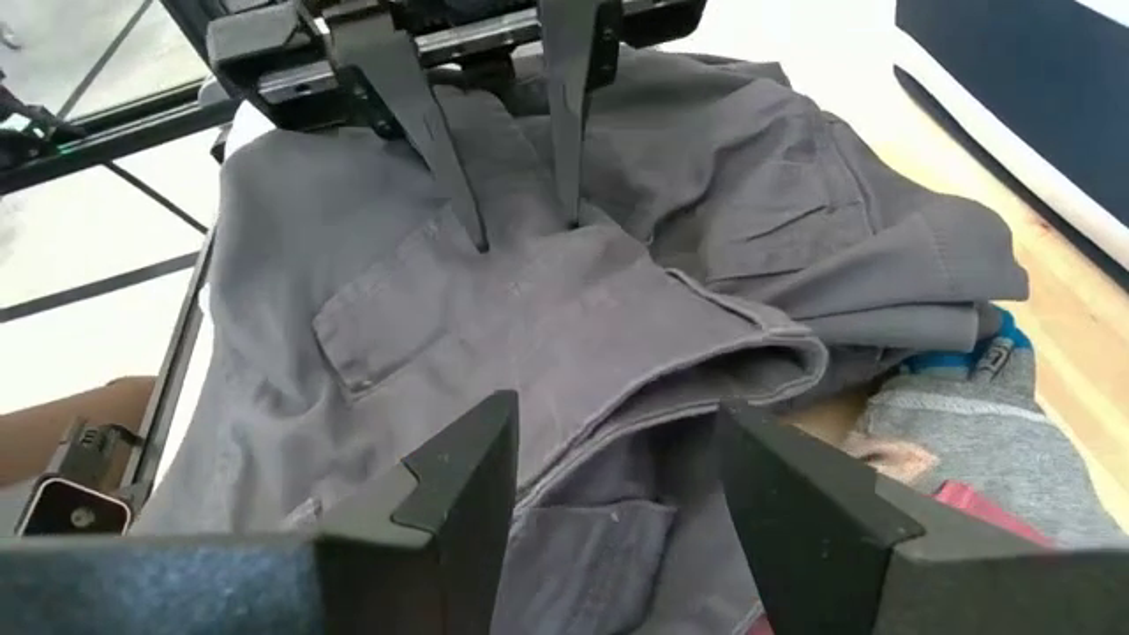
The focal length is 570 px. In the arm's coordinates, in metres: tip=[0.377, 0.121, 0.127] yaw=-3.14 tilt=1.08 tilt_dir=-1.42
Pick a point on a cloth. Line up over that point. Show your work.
Cloth: at (609, 316)
Where the gripper would land: (669, 537)
Error right in the picture ≈ -0.006 m
Error up in the picture ≈ 0.045 m
Picture right, in the arm's axes = (cos(yaw), sin(yaw)) = (cos(-3.14), sin(-3.14)) = (-1.000, -0.002)
Picture up, in the arm's axes = (-sin(yaw), cos(yaw)) = (0.002, -1.000)
Move = error right * picture right + error up * picture up = -0.006 * (-1.000, -0.002) + 0.045 * (0.002, -1.000) = (0.006, -0.045) m
Goal = tip + move = (0.377, 0.121) + (0.006, -0.045) = (0.383, 0.076) m
Distance to move = sqrt(0.006^2 + (-0.045)^2) = 0.045 m
Already lined up (within 0.02 m)? 0.045 >= 0.02, so no
